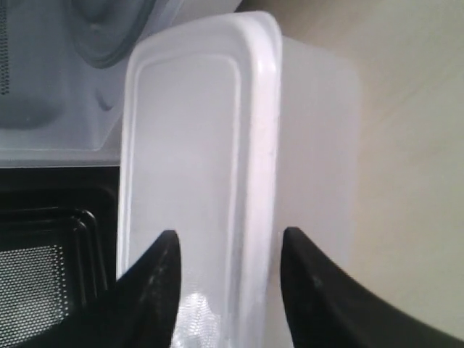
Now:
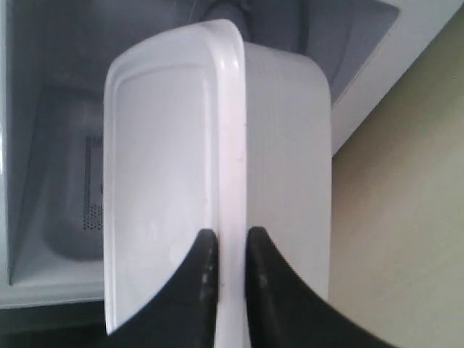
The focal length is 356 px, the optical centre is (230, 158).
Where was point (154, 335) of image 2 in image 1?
on the gripper
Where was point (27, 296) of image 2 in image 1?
out of view
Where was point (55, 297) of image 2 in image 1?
out of view
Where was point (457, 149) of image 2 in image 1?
[373, 16]
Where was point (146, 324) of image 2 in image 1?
on the gripper
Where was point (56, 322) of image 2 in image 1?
out of view
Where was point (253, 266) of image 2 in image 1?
on the gripper
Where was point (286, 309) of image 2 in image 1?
on the gripper
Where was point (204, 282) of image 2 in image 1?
on the gripper
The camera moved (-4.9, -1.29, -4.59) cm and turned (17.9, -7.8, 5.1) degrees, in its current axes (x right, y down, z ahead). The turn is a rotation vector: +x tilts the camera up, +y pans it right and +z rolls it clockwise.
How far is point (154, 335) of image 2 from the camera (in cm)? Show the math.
Same point in image 1: it moves with the camera, so can't triangulate
Depth: about 6.3 cm
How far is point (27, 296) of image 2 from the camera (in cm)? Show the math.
Same point in image 1: out of view, so can't triangulate
Depth: about 29.5 cm
